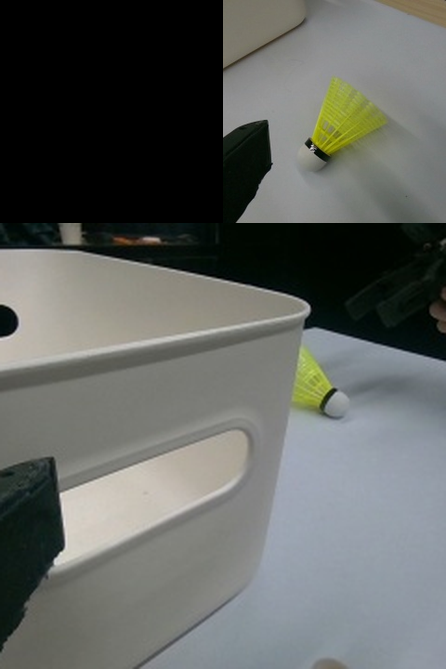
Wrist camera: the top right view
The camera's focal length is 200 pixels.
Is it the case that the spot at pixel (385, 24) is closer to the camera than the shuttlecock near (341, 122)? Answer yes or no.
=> no
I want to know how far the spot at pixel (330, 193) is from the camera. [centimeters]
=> roughly 17 cm
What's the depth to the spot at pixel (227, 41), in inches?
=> roughly 11 in
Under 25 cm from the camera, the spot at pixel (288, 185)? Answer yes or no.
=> yes
